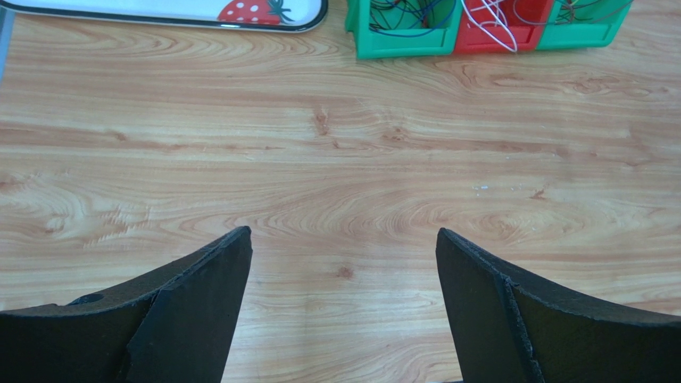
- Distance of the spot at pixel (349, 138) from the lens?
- 398 millimeters
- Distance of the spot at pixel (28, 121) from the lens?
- 339 millimeters
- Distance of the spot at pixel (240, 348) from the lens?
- 330 millimeters
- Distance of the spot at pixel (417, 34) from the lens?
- 389 millimeters
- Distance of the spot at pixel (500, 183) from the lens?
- 422 millimeters
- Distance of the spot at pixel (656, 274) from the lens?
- 435 millimeters
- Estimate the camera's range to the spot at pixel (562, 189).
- 437 millimeters
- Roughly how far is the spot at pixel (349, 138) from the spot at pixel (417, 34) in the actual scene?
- 141 millimeters
